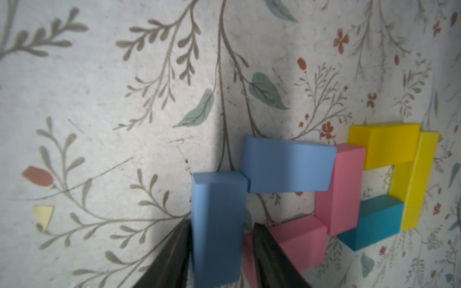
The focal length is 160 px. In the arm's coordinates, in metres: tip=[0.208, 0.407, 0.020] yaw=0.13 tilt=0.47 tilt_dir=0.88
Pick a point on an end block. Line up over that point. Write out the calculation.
End block: pixel (219, 196)
Spot straight below the gripper: (224, 233)
Offset right in the picture ≈ -0.007 m
Offset up in the picture ≈ 0.026 m
Picture right, in the arm's axes = (cos(yaw), sin(yaw)) = (cos(0.13), sin(0.13)) = (0.992, 0.130)
Picture up, in the arm's axes = (-sin(yaw), cos(yaw)) = (-0.130, 0.992)
Move = offset right × picture right + offset up × picture up = -0.007 × (0.992, 0.130) + 0.026 × (-0.130, 0.992) = (-0.010, 0.025) m
Goal = tip + move = (0.208, 0.407) + (-0.010, 0.025) = (0.198, 0.432) m
Length of the move = √((-0.010)² + 0.025²) = 0.027 m
Lined up before moving (within 0.02 m)? 0.027 ≥ 0.02, so no
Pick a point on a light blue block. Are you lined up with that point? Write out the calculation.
Light blue block: pixel (287, 167)
Spot straight below the gripper: (224, 233)
Offset right in the picture ≈ 0.036 m
Offset up in the picture ≈ 0.036 m
Picture right, in the arm's axes = (cos(yaw), sin(yaw)) = (cos(0.13), sin(0.13)) = (0.992, 0.130)
Picture up, in the arm's axes = (-sin(yaw), cos(yaw)) = (-0.130, 0.992)
Move = offset right × picture right + offset up × picture up = 0.036 × (0.992, 0.130) + 0.036 × (-0.130, 0.992) = (0.031, 0.040) m
Goal = tip + move = (0.208, 0.407) + (0.031, 0.040) = (0.239, 0.447) m
Length of the move = √(0.031² + 0.040²) = 0.051 m
Lined up (within 0.02 m)? 0.051 ≥ 0.02, so no
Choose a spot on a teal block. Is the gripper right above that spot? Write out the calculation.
Teal block: pixel (374, 225)
Spot straight below the gripper: (224, 233)
Offset right in the picture ≈ 0.131 m
Offset up in the picture ≈ -0.020 m, ignoring height (the point only appears above the landing spot because of the viewpoint)
Picture right, in the arm's axes = (cos(yaw), sin(yaw)) = (cos(0.13), sin(0.13)) = (0.992, 0.130)
Picture up, in the arm's axes = (-sin(yaw), cos(yaw)) = (-0.130, 0.992)
Move = offset right × picture right + offset up × picture up = 0.131 × (0.992, 0.130) + (-0.020) × (-0.130, 0.992) = (0.133, -0.003) m
Goal = tip + move = (0.208, 0.407) + (0.133, -0.003) = (0.341, 0.404) m
Length of the move = √(0.133² + (-0.003)²) = 0.133 m
Lined up (within 0.02 m)? 0.133 ≥ 0.02, so no
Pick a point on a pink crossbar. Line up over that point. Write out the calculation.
Pink crossbar: pixel (341, 205)
Spot straight below the gripper: (224, 233)
Offset right in the picture ≈ 0.087 m
Offset up in the picture ≈ 0.005 m
Picture right, in the arm's axes = (cos(yaw), sin(yaw)) = (cos(0.13), sin(0.13)) = (0.992, 0.130)
Picture up, in the arm's axes = (-sin(yaw), cos(yaw)) = (-0.130, 0.992)
Move = offset right × picture right + offset up × picture up = 0.087 × (0.992, 0.130) + 0.005 × (-0.130, 0.992) = (0.086, 0.016) m
Goal = tip + move = (0.208, 0.407) + (0.086, 0.016) = (0.294, 0.423) m
Length of the move = √(0.086² + 0.016²) = 0.087 m
Lined up before moving (within 0.02 m)? 0.087 ≥ 0.02, so no
